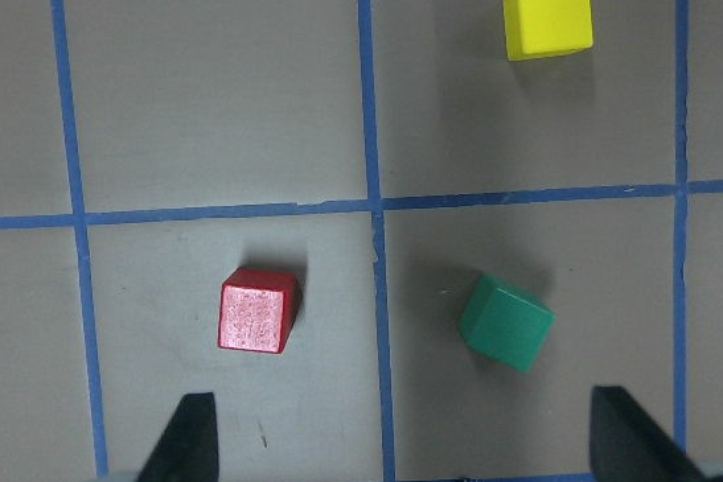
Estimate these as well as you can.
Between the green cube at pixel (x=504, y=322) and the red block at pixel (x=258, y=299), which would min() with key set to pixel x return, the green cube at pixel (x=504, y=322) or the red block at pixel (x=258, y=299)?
The red block.
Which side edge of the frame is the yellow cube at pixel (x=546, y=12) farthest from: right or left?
Left.
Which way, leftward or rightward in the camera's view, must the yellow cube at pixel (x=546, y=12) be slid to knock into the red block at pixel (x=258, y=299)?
Leftward.
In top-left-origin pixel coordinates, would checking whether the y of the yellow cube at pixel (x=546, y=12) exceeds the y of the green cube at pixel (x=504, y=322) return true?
No.
